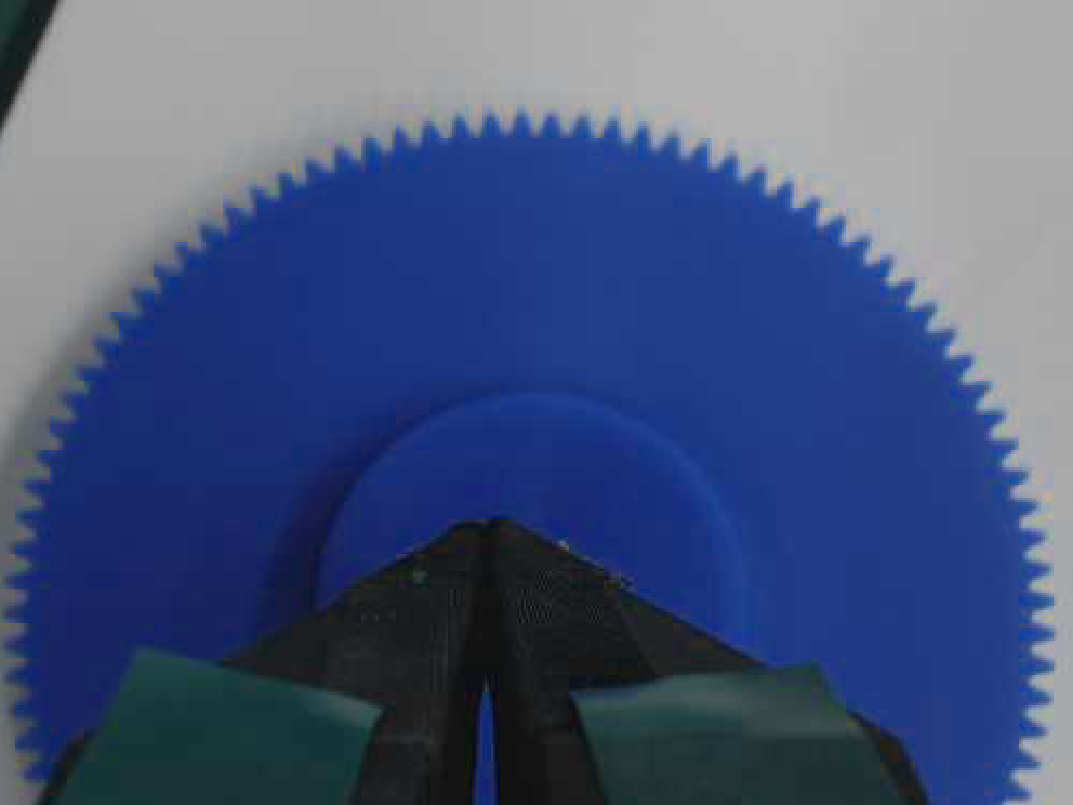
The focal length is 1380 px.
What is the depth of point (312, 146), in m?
0.210
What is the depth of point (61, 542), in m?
0.180
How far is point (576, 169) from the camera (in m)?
0.186
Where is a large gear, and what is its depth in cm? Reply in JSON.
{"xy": [587, 336], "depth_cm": 18.5}
